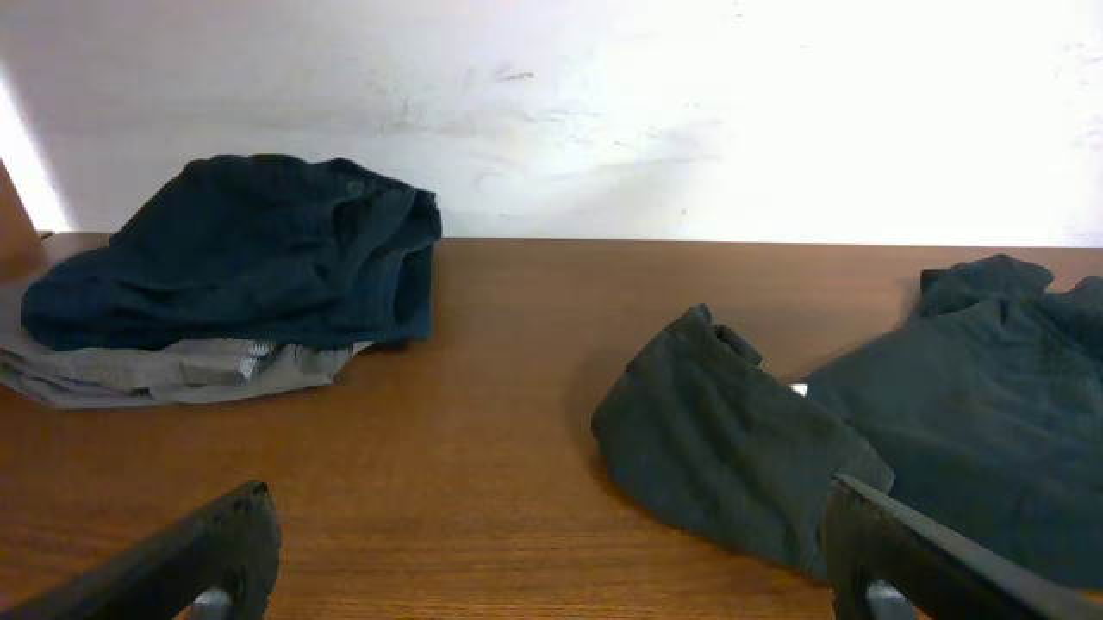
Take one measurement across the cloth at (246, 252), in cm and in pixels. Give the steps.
Real size ≈ 25.5 cm
Edges: (81, 253), (431, 251)
Size in the image = √((431 - 81)² + (253 - 251)²) = 350 px
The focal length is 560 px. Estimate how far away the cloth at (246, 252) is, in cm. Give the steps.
Depth = focal length × real size / size in the image = 560 × 25.5 / 350 = 40.8 cm
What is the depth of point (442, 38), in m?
0.530
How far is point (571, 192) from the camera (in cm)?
60.6
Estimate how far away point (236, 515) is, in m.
0.083
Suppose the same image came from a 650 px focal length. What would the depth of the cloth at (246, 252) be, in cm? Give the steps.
Depth = focal length × real size / size in the image = 650 × 25.5 / 350 = 47.4 cm
